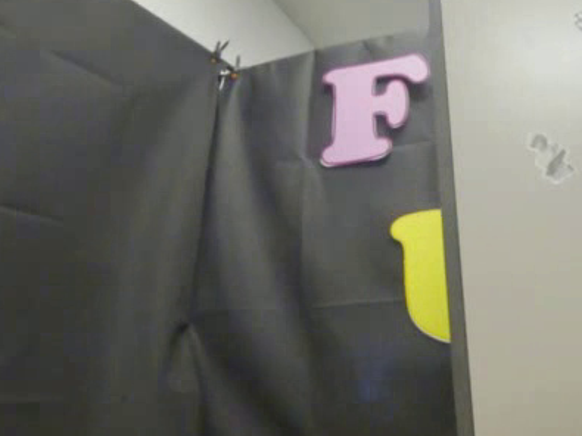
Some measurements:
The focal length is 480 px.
1. How far away from the viewer does the point at (551, 413) sit? Give it in cm. Digits only.
37
2. I want to know how far the spot at (313, 176) is from the camera. Give it in cm. Digits only.
126
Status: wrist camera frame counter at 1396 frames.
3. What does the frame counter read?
1396 frames
4. Find the distance between the spot at (282, 59) and the camera. Give it in cm. Digits only.
149
5. Can you tell how far the spot at (313, 6) is from the camera? Give it in cm. Digits only.
296
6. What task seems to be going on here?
No clear task is visible; the camera is just facing a dark cloth backdrop with letters on it.
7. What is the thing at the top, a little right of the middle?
A pink letter F
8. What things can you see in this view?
There is dark cloth held up by small clips, a pink letter F, a partly hidden yellow letter, and a pale panel with a worn mark.
